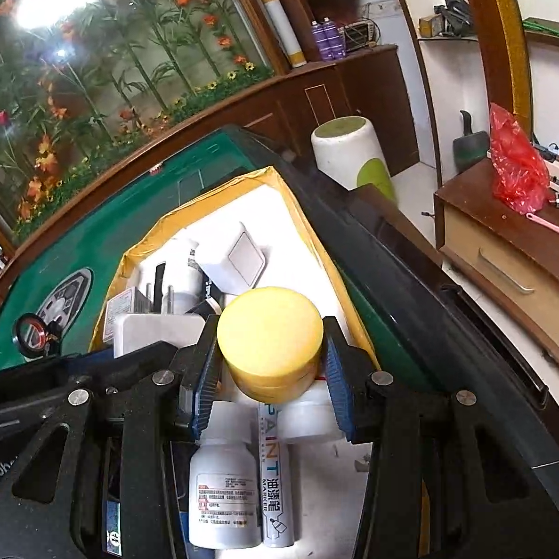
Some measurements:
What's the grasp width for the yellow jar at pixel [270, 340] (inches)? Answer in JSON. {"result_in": 1.5}
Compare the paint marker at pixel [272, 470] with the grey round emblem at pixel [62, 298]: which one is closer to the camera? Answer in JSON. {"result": "paint marker"}
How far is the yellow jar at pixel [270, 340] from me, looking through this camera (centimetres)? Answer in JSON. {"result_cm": 10.1}
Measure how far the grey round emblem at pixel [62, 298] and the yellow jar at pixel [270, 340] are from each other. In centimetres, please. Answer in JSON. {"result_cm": 46.0}
